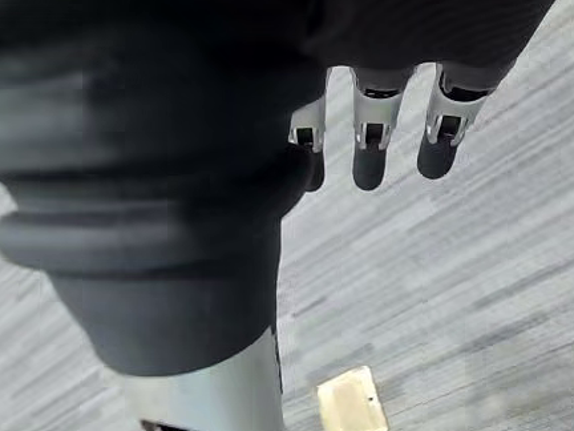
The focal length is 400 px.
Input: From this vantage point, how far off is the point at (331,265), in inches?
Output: approx. 30.6 in
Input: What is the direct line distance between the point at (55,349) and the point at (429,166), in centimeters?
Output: approx. 145.3 cm
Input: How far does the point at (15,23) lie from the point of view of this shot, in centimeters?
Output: approx. 3.6 cm
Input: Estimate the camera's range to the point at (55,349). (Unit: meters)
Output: approx. 1.323 m
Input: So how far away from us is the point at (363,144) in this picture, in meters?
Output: approx. 0.175 m
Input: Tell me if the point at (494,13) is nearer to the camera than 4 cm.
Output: no
